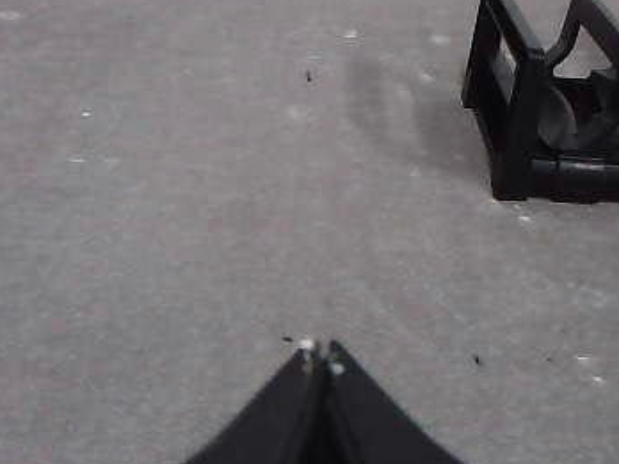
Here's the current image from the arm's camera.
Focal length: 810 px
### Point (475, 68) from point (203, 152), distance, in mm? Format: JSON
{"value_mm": 177}

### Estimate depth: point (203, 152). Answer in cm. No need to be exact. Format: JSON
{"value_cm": 42}

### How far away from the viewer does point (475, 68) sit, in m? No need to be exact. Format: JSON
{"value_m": 0.48}

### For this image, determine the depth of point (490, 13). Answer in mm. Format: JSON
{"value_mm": 450}

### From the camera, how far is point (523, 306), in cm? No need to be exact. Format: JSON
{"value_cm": 33}

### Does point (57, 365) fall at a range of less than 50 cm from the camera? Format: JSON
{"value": true}

